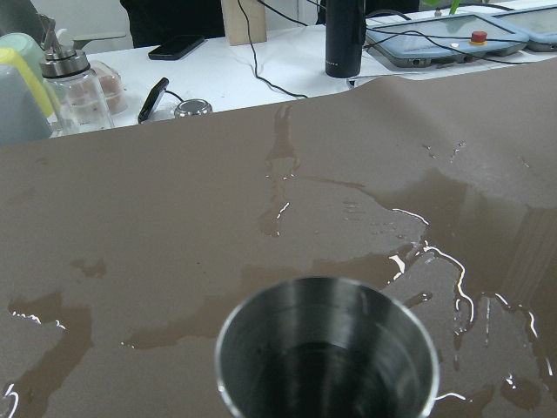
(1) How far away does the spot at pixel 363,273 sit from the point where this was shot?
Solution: Approx. 10.2 inches.
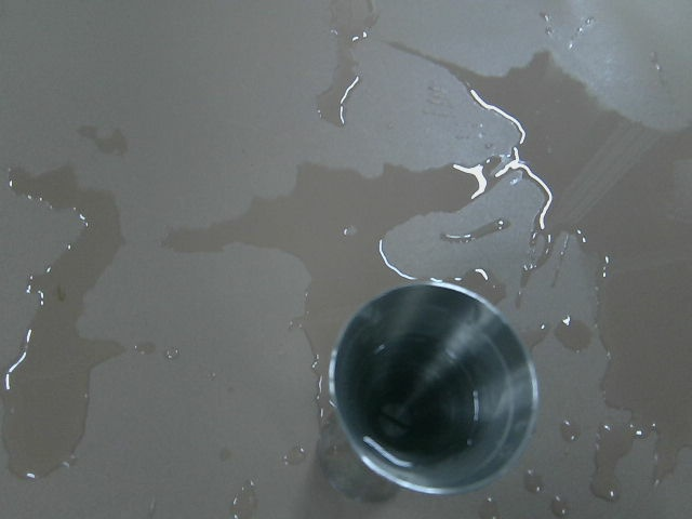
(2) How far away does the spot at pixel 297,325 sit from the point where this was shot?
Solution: Approx. 9.3 inches.
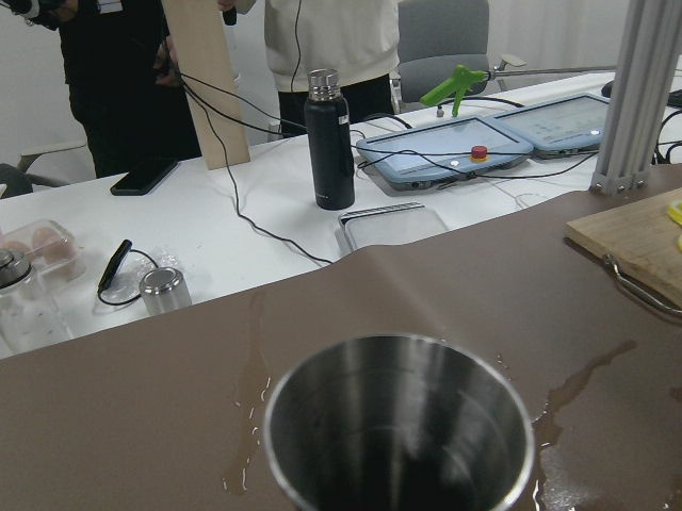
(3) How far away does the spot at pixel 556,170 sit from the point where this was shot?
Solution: Approx. 36.3 inches.
